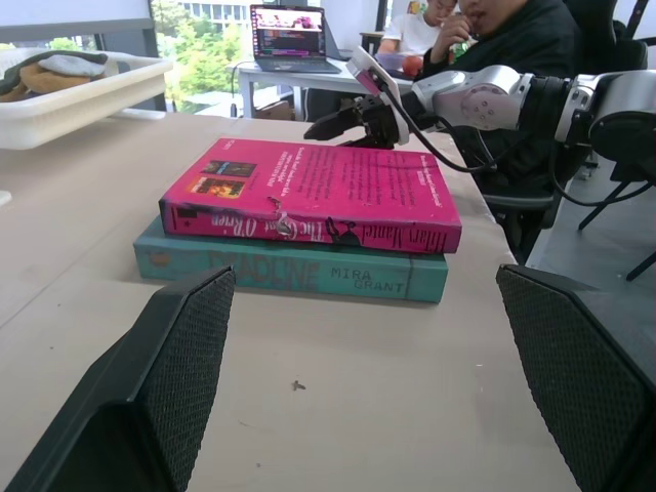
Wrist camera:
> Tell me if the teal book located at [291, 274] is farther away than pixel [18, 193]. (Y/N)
N.
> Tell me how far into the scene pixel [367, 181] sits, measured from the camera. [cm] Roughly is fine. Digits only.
35
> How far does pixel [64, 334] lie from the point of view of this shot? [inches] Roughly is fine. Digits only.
10
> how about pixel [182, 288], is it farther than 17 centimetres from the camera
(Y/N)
N.
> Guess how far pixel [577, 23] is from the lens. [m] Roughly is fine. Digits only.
0.90
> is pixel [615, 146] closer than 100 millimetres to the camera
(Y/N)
N.
